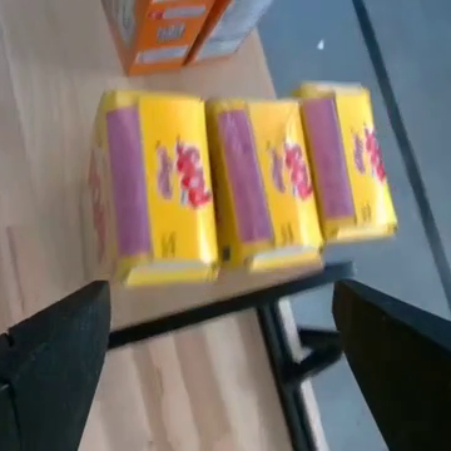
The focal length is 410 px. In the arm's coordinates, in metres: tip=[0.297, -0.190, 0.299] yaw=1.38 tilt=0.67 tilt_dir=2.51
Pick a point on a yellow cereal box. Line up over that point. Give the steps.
Yellow cereal box: at (268, 224)
Spot straight below the gripper: (122, 312)
Gap right in the picture ≈ 0.033 m
Gap up in the picture ≈ 0.030 m
Picture right, in the arm's axes = (cos(yaw), sin(yaw)) = (cos(1.38), sin(1.38)) = (0.190, 0.982)
Picture up, in the arm's axes = (-sin(yaw), cos(yaw)) = (-0.982, 0.190)
Move = gap right × picture right + gap up × picture up = 0.033 × (0.190, 0.982) + 0.030 × (-0.982, 0.190) = (-0.023, 0.038) m
Goal = tip + move = (0.297, -0.190) + (-0.023, 0.038) = (0.274, -0.152) m
Distance to move = √((-0.023)² + 0.038²) = 0.044 m
Lined up already (within 0.02 m)? 0.044 ≥ 0.02, so no
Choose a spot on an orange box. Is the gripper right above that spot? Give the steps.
Orange box: at (157, 25)
Spot straight below the gripper: (122, 312)
Gap right in the picture ≈ 0.001 m
Gap up in the picture ≈ 0.161 m
Picture right, in the arm's axes = (cos(yaw), sin(yaw)) = (cos(1.38), sin(1.38)) = (0.190, 0.982)
Picture up, in the arm's axes = (-sin(yaw), cos(yaw)) = (-0.982, 0.190)
Move = gap right × picture right + gap up × picture up = 0.001 × (0.190, 0.982) + 0.161 × (-0.982, 0.190) = (-0.158, 0.032) m
Goal = tip + move = (0.297, -0.190) + (-0.158, 0.032) = (0.139, -0.158) m
Distance to move = √((-0.158)² + 0.032²) = 0.161 m
Lined up (within 0.02 m)? 0.161 ≥ 0.02, so no
